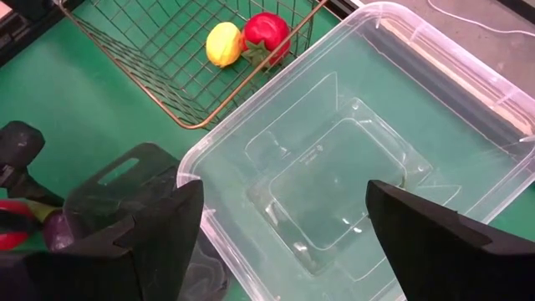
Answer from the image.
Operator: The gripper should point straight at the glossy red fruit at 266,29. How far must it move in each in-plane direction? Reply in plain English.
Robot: The end effector points straight at the glossy red fruit at 266,29 after shifting 1 cm left and 8 cm up.
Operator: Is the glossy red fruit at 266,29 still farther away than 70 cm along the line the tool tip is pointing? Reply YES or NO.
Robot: NO
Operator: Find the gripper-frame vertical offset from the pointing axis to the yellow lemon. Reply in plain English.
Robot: To line the gripper up with the yellow lemon in its own frame, it must move 6 cm up.
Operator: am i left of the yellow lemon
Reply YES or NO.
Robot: NO
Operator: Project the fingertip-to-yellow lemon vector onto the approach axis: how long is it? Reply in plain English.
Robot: Depth-wise, along the approach, the yellow lemon lies in front of the fingers by 31 cm.
